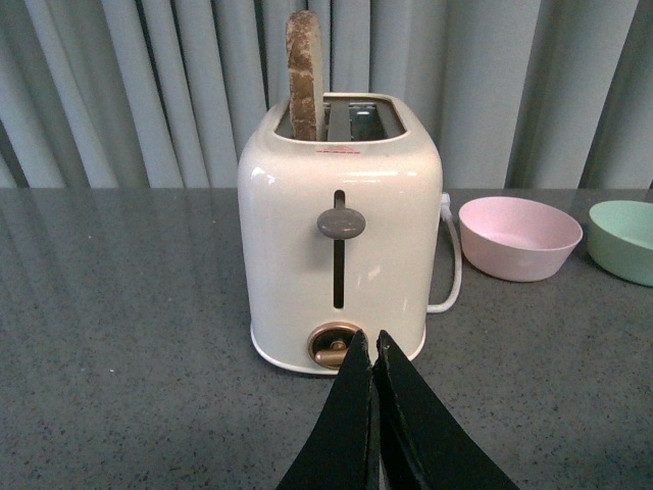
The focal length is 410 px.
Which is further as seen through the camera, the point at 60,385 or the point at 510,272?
the point at 510,272

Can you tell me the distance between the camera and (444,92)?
561 mm

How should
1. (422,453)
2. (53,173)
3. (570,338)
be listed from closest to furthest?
(422,453) < (570,338) < (53,173)

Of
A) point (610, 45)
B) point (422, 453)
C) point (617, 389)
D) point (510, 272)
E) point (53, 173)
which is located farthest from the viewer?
point (53, 173)

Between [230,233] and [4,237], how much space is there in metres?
0.269

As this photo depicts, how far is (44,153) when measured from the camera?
1.957 feet

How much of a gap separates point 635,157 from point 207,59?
1.985ft

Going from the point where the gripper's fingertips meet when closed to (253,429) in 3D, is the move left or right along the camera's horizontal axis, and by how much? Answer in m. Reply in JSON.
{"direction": "left", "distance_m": 0.057}

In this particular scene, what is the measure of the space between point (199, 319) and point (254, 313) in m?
0.097

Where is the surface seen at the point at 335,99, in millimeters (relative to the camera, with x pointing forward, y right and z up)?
(381, 8, 142)

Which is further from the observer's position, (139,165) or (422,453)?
(139,165)

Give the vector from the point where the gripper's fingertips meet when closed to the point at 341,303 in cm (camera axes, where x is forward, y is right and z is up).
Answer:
(14.8, -0.1, -1.4)

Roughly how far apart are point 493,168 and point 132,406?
54.2cm

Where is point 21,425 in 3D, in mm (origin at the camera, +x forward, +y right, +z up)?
(263, -198, -113)

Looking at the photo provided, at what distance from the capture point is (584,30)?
1.614 ft

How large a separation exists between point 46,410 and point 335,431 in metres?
0.292

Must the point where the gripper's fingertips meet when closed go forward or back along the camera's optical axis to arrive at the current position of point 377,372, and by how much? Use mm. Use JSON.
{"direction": "back", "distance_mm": 21}

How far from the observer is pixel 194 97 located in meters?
0.543

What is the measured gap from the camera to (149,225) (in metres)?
0.508

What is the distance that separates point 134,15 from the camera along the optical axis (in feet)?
1.600

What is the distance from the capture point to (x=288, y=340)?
26.8cm

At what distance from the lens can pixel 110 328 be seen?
1.128 feet

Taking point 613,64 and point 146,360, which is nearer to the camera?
point 146,360

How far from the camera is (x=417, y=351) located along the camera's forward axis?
0.291m

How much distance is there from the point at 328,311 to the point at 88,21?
51.3 centimetres

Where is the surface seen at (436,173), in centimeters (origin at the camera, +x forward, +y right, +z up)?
(23.2, 6.3, 4.5)

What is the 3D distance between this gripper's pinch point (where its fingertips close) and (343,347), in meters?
0.165
